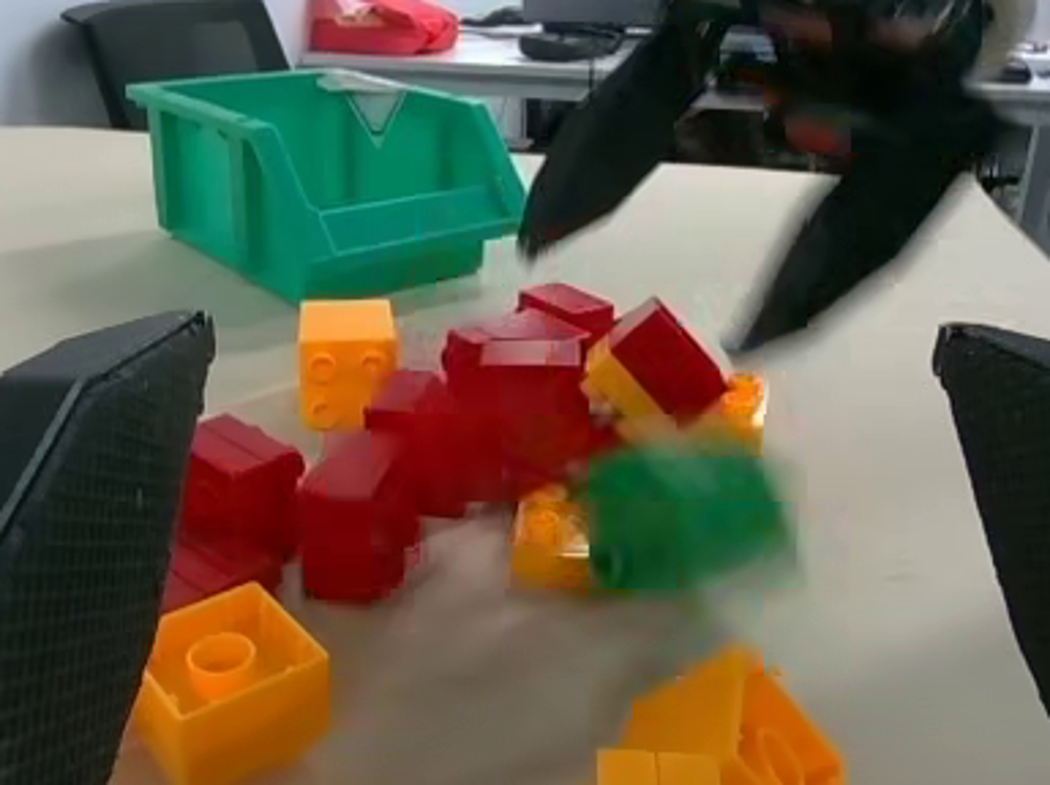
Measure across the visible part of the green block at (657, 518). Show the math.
True span ≈ 4.6 cm
Edge pixels: (590, 534), (773, 493)
Span in pixels = √((773 - 590)² + (534 - 493)²) = 188 px
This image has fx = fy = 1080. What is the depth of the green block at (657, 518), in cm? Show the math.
Distance = focal length · true span / span in pixels = 1080 · 4.6 / 188 = 26.4 cm
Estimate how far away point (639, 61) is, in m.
0.270
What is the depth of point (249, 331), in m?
0.455
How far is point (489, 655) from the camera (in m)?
0.250
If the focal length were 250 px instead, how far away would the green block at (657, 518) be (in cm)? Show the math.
Distance = focal length · true span / span in pixels = 250 · 4.6 / 188 = 6.1 cm
